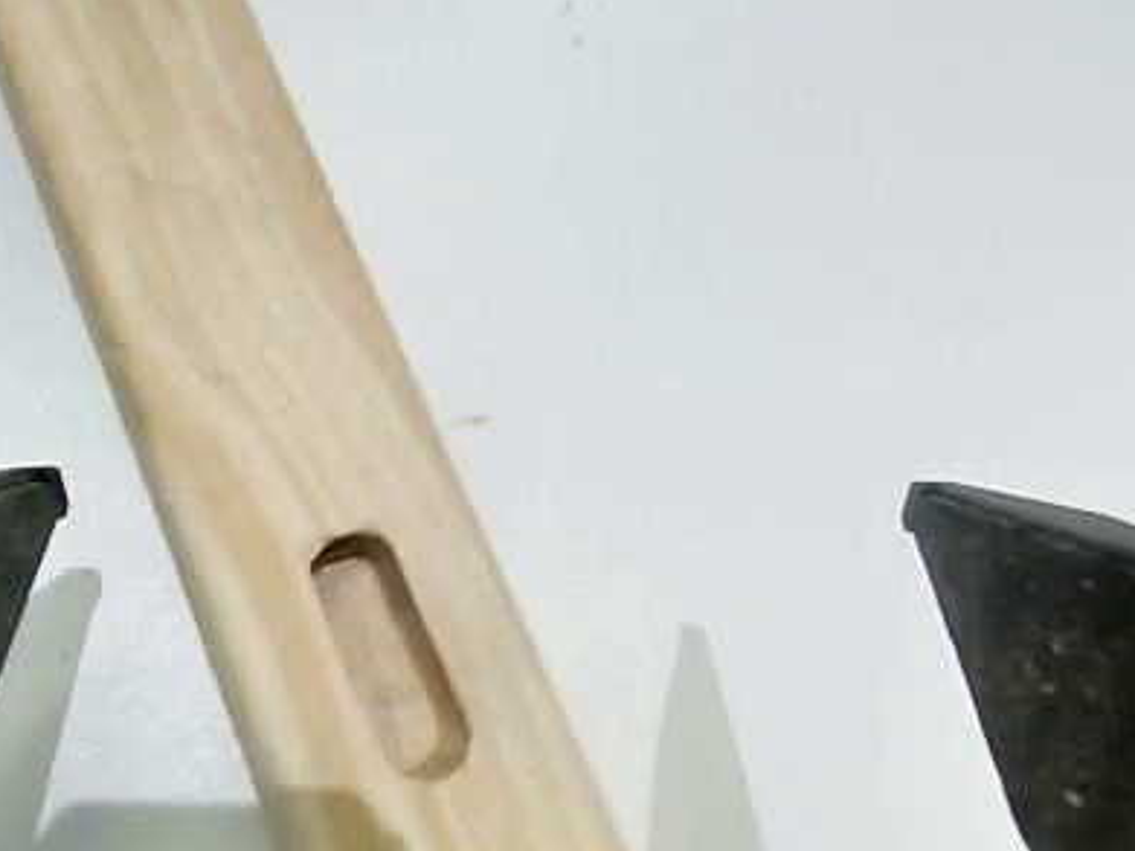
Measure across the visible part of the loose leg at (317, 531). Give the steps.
Physical size ≈ 3.7 cm
Opposite edges: (187, 591), (451, 471)
Apparent size = √((451 - 187)² + (591 - 471)²) = 290 px
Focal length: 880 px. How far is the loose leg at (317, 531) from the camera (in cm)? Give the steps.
Distance from the camera = focal length · physical size / apparent size = 880 · 3.7 / 290 = 11.2 cm
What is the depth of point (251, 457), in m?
0.115
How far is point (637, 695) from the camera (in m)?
0.130
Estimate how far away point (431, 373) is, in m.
0.139
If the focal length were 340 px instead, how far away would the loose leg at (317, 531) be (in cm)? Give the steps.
Distance from the camera = focal length · physical size / apparent size = 340 · 3.7 / 290 = 4.3 cm
